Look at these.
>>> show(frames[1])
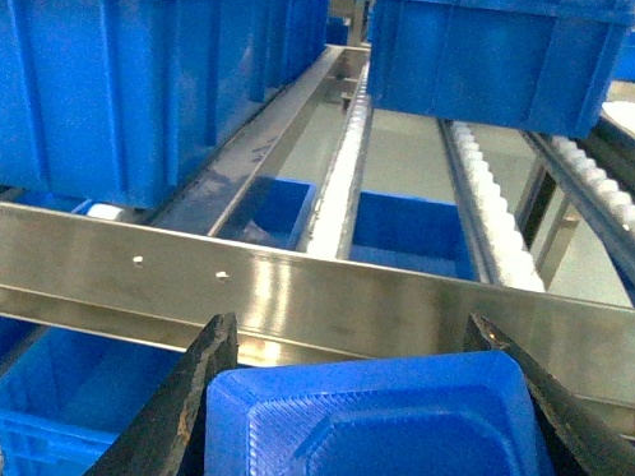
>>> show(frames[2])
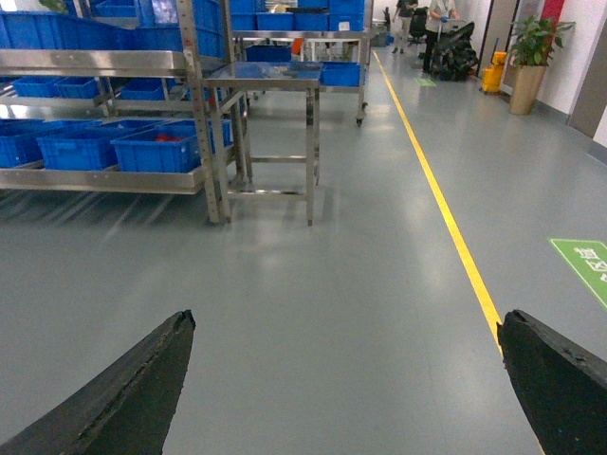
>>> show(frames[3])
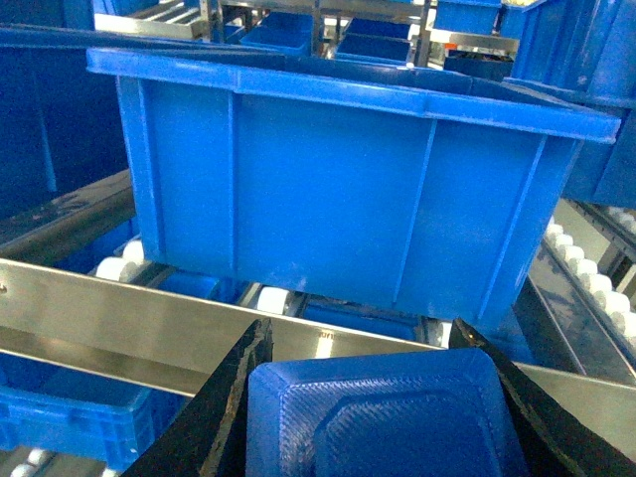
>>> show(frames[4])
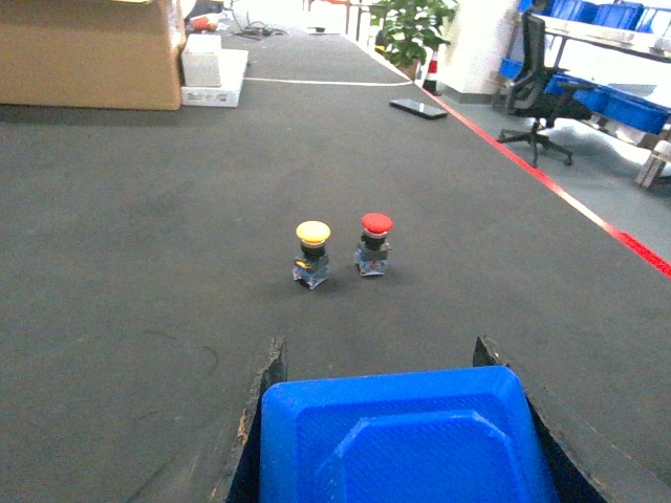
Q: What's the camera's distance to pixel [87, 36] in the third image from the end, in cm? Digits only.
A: 175.9
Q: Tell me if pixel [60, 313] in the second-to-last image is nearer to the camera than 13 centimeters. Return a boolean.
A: false
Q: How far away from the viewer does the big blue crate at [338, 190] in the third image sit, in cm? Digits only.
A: 27.9
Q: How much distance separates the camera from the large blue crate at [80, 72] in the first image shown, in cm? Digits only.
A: 34.9
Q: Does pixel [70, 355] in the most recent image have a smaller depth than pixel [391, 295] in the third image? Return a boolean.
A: false
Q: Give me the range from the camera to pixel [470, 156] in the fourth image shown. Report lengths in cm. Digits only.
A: 97.1
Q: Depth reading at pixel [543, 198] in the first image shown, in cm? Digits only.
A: 106.2
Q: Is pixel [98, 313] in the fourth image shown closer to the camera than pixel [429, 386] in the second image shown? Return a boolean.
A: true
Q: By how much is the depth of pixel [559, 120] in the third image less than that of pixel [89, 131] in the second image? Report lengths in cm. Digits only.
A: 198.1
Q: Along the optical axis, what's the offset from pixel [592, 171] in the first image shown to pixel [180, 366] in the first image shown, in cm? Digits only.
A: -54.7
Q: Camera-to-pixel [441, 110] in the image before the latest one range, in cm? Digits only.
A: 23.9
